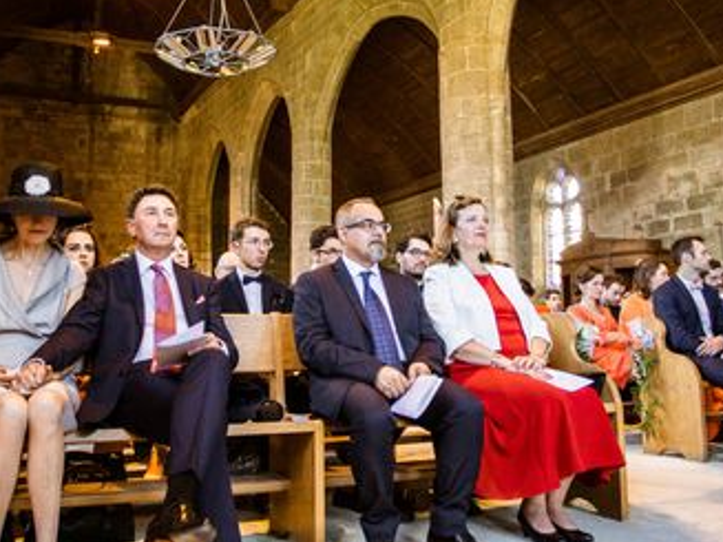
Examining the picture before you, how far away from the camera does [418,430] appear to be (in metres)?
3.16

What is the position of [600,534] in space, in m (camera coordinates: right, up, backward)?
(0.79, -0.87, -2.83)

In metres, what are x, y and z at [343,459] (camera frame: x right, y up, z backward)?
(-0.07, -0.70, -3.09)

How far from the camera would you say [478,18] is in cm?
770

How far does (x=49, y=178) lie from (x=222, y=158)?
1477cm

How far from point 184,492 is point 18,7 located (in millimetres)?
14691

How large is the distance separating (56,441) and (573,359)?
2.02 m

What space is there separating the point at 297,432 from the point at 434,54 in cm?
1019

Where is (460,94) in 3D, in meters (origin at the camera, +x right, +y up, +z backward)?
(0.94, 1.69, -7.71)

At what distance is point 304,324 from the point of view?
2749 millimetres

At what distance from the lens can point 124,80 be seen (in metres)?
17.3

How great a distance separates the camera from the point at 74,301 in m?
2.48

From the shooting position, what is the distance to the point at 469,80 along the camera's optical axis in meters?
7.69

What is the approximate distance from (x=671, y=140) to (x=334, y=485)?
863cm

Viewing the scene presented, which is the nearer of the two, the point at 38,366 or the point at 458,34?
the point at 38,366

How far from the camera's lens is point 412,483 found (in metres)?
3.04

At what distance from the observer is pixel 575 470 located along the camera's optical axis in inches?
104

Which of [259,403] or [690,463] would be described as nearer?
[259,403]

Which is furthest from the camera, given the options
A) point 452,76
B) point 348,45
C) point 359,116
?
point 359,116

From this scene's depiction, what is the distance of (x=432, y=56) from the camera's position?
39.4 ft

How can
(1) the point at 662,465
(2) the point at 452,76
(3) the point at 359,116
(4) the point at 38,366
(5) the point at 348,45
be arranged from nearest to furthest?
(4) the point at 38,366
(1) the point at 662,465
(2) the point at 452,76
(5) the point at 348,45
(3) the point at 359,116

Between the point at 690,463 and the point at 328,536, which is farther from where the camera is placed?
the point at 690,463

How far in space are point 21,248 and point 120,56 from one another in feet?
52.6
